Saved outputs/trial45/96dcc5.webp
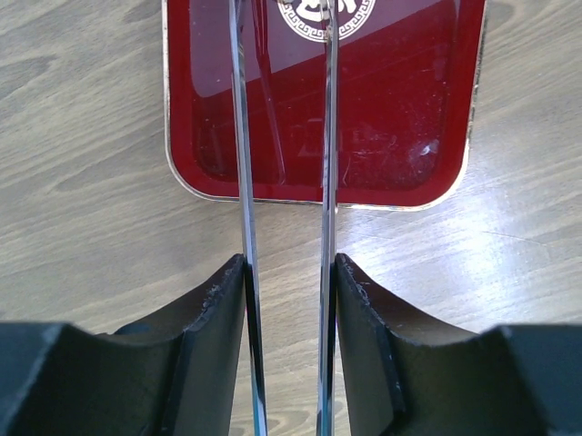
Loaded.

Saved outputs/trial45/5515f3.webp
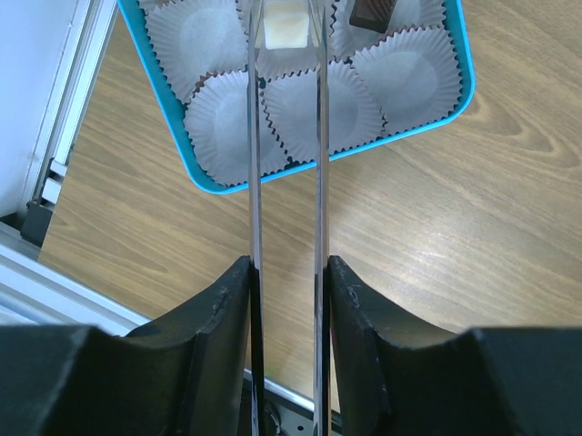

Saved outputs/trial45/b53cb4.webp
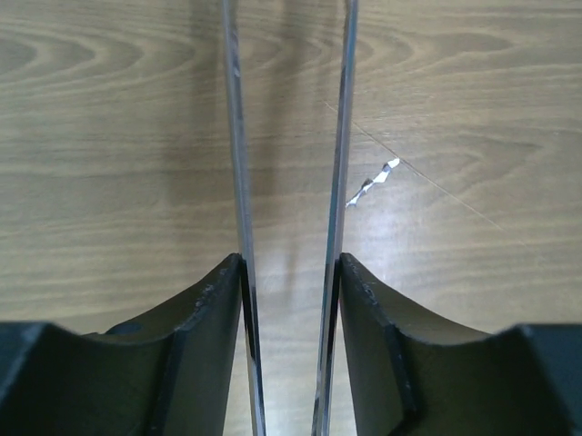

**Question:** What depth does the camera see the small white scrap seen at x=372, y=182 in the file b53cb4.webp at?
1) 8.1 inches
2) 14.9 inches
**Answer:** 1)

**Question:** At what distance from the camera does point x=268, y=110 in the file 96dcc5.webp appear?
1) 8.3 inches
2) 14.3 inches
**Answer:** 1)

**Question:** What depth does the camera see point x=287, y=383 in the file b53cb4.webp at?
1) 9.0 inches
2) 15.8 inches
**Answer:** 1)

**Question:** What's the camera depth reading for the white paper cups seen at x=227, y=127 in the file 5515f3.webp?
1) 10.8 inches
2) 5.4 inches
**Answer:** 1)

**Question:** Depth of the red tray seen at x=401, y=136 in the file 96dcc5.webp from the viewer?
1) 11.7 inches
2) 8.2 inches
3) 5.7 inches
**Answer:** 2)

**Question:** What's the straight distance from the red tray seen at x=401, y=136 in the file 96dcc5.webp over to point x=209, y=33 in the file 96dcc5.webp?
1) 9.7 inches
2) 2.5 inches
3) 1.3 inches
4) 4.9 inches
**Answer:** 4)

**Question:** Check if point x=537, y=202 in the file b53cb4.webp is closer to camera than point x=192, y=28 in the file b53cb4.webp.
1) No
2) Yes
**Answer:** 1)

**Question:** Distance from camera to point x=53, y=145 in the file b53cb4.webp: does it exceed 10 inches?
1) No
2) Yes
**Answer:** 1)

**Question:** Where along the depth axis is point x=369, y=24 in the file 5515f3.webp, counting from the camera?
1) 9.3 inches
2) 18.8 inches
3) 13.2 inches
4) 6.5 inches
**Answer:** 1)

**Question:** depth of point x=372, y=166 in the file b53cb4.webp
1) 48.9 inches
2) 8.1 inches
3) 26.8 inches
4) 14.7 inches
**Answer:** 2)

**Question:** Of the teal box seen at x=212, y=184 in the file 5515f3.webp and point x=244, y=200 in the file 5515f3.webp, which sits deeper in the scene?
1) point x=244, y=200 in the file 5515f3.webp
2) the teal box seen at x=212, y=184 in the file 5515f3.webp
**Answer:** 1)

